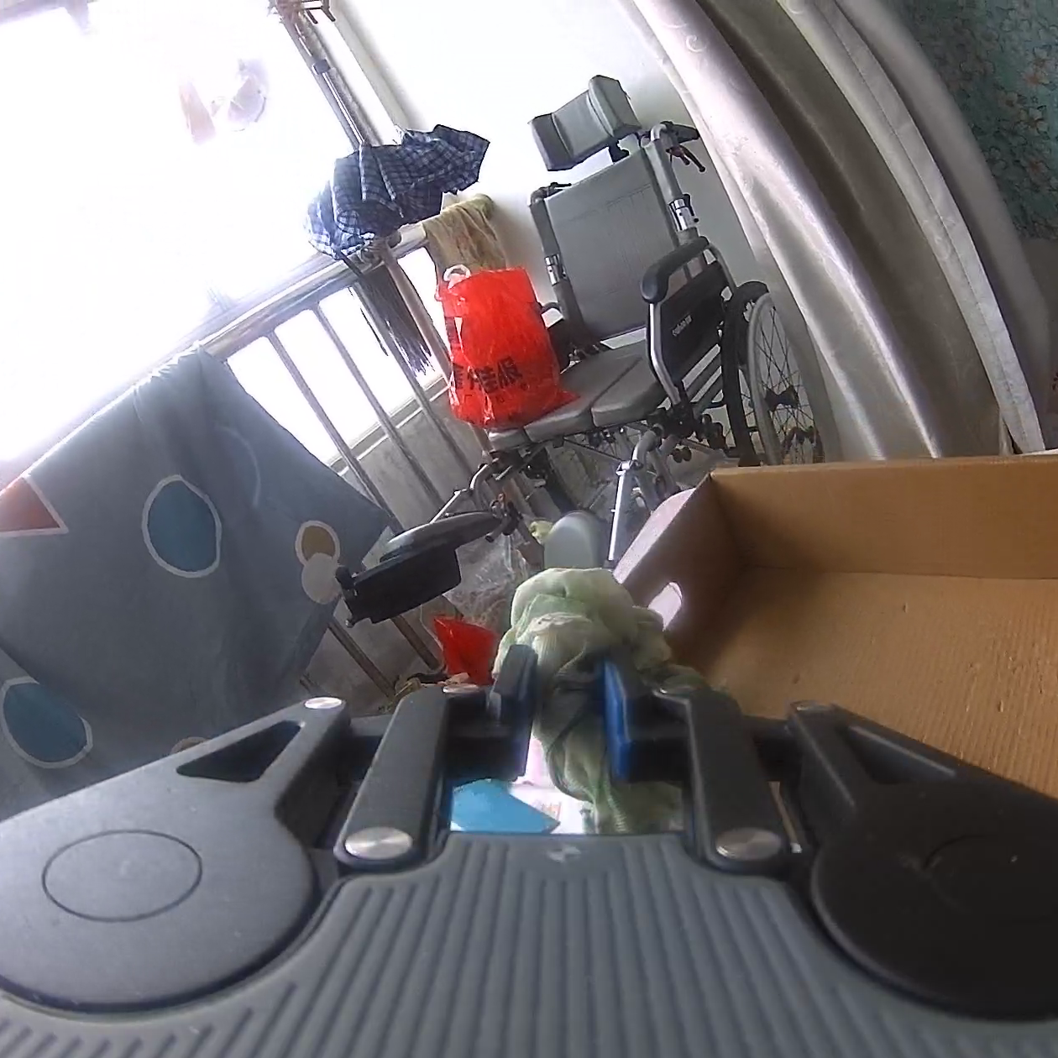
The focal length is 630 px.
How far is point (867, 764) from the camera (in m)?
0.081
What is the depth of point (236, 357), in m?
1.570
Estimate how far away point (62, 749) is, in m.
1.031
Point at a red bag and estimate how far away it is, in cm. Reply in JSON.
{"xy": [505, 369], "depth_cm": 135.2}
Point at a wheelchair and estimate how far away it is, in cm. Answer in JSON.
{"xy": [678, 354], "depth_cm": 115.4}
